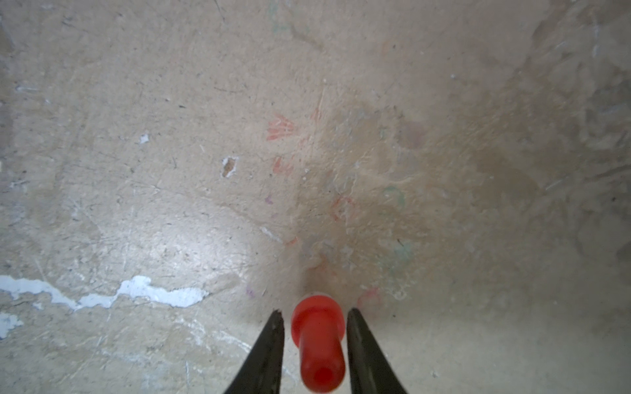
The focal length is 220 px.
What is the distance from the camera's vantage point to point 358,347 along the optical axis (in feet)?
0.246

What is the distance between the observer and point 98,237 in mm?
103

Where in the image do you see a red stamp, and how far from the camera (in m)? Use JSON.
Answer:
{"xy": [317, 327], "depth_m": 0.095}

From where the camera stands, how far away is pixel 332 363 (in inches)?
3.24

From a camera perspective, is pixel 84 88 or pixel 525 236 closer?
pixel 84 88

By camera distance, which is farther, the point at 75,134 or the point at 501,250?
the point at 501,250

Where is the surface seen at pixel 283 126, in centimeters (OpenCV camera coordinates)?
(-1.4, -3.0, 10.3)

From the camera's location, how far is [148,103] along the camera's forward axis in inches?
3.83

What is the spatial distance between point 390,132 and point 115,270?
0.145 m

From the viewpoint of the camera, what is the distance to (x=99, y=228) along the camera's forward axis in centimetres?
10.2

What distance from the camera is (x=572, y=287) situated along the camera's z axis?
125 mm

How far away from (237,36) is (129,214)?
9.0cm

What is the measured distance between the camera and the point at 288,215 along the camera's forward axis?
0.108 metres

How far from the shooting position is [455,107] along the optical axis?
10.7cm

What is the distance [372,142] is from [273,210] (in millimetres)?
56

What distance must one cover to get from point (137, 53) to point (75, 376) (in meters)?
0.149

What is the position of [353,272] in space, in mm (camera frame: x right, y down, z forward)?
(20, 37, 115)
